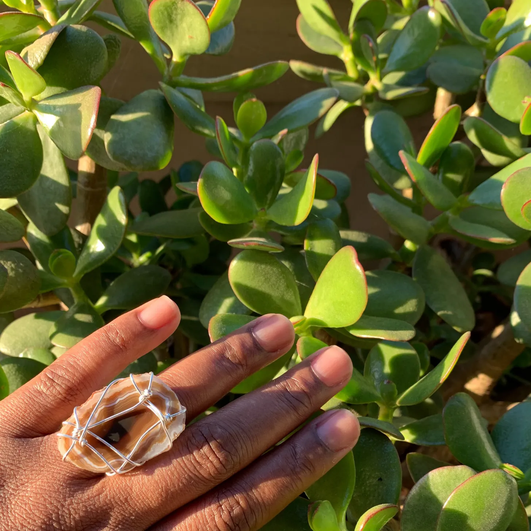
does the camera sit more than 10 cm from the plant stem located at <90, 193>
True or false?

True.

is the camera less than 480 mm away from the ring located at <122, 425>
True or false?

True.

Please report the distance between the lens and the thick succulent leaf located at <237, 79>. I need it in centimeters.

The depth is 29.8 cm.

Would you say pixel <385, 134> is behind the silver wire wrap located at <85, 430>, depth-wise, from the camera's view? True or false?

True.

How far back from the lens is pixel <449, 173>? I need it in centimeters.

Close to 31.4 cm.

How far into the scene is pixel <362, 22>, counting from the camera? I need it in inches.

Approximately 13.0 in.

